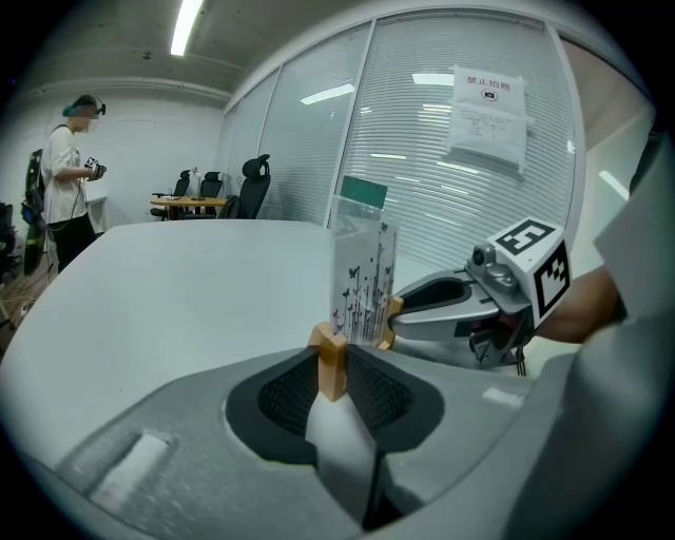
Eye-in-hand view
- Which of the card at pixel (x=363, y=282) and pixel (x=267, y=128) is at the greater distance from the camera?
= pixel (x=267, y=128)
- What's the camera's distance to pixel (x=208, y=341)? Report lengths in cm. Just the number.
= 13.6
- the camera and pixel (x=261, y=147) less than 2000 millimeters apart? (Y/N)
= Y
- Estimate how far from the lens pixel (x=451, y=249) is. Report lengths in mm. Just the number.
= 571
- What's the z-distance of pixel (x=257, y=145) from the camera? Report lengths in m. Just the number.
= 1.369
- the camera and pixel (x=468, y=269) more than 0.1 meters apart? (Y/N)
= Y
